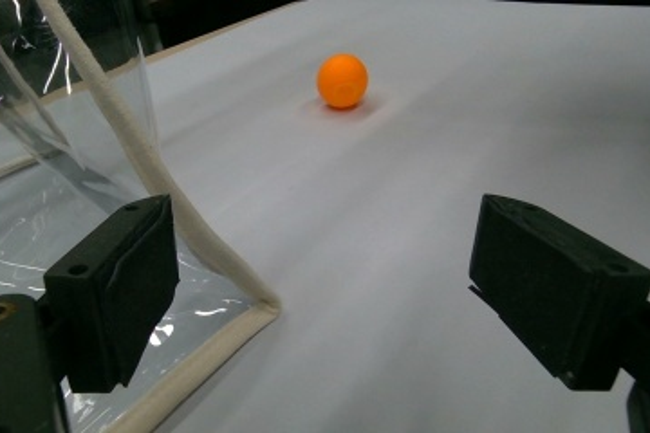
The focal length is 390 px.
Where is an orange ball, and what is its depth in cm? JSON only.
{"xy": [342, 76], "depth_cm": 29.7}
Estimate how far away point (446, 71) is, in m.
0.371
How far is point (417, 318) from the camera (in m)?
0.168
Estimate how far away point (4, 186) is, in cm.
27.5
